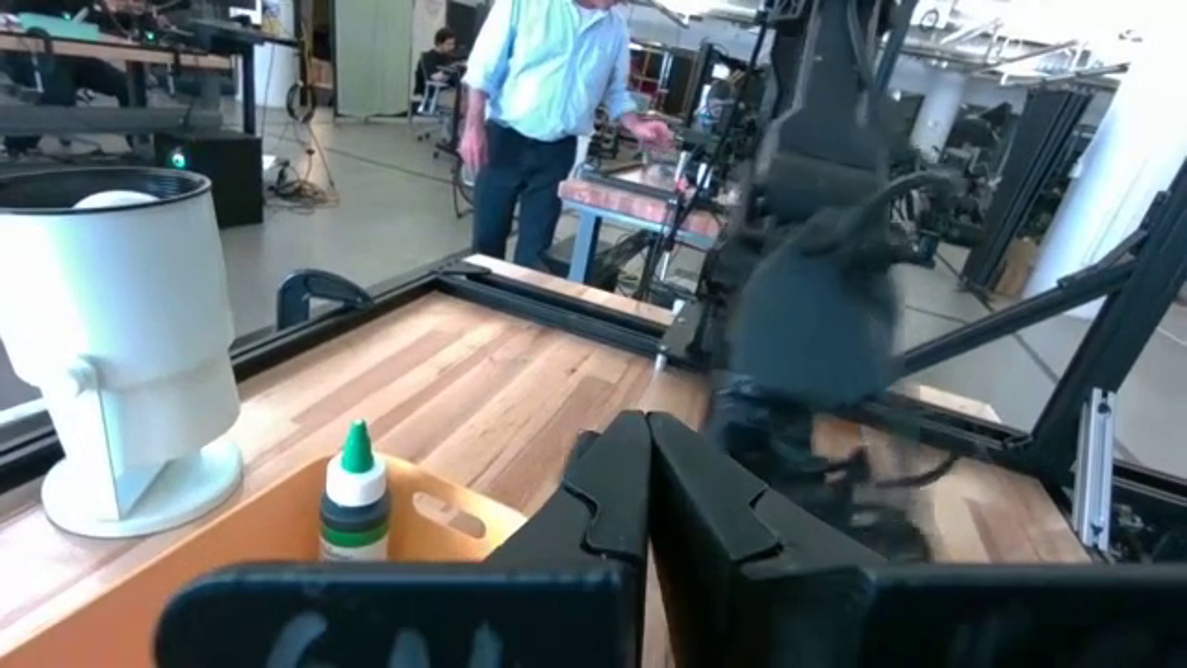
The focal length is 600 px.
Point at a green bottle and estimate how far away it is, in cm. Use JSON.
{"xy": [357, 501], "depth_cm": 28.9}
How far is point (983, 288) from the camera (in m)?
4.032
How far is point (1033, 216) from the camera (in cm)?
386.3
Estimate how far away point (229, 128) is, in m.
3.314
